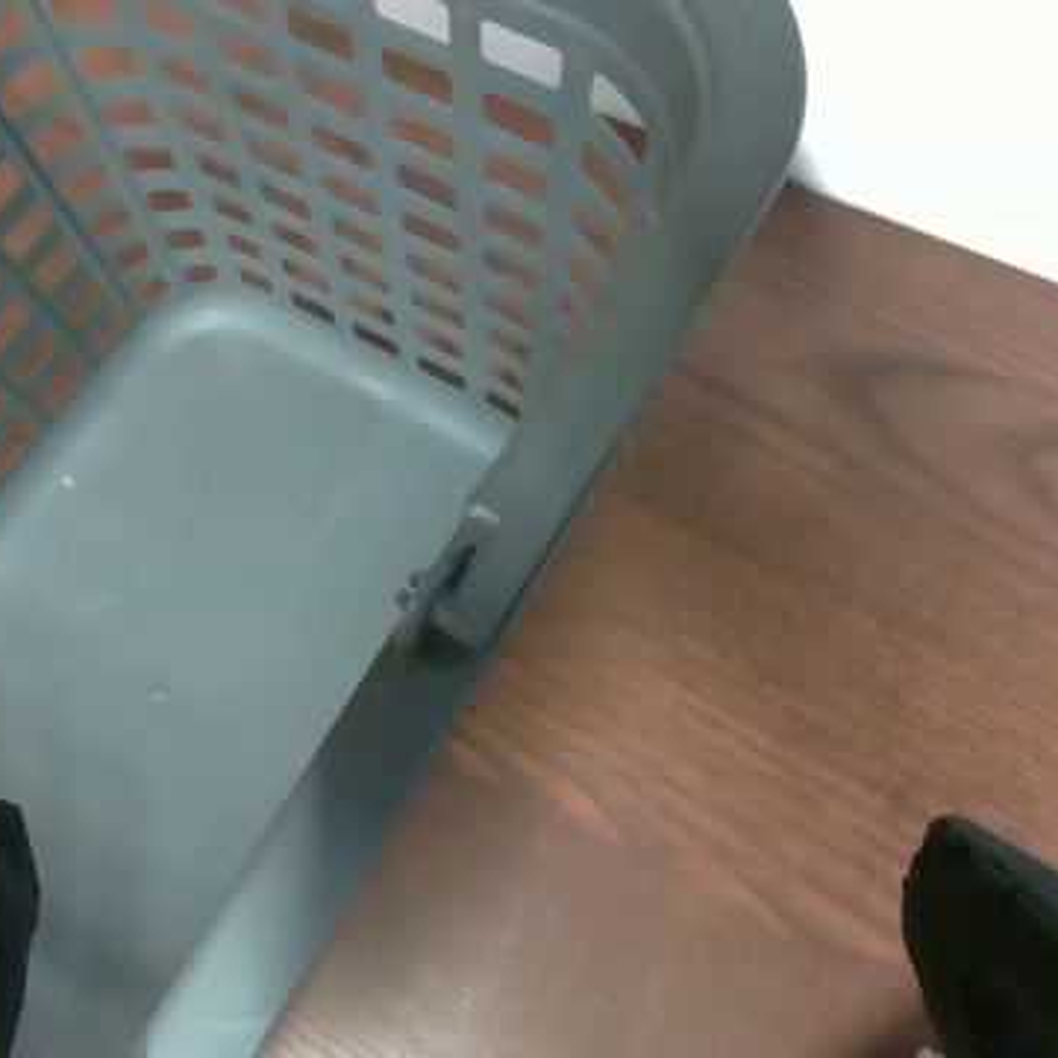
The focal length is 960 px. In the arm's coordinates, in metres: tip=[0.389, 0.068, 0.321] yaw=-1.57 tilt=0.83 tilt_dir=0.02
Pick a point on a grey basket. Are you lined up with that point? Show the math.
Grey basket: pixel (204, 283)
Going straight down, the gripper lands at: (500, 893)
Offset right in the image ≈ -0.140 m
Offset up in the image ≈ 0.271 m
Image right, in the arm's axes = (cos(yaw), sin(yaw)) = (cos(-1.57), sin(-1.57)) = (0.001, -1.000)
Image up, in the arm's axes = (-sin(yaw), cos(yaw)) = (1.000, 0.001)
Move = offset right × image right + offset up × image up = -0.140 × (0.001, -1.000) + 0.271 × (1.000, 0.001) = (0.271, 0.140) m
Goal = tip + move = (0.389, 0.068) + (0.271, 0.140) = (0.660, 0.208) m
Length of the move = √(0.271² + 0.140²) = 0.305 m
Lined up (within 0.02 m)? 0.305 ≥ 0.02, so no
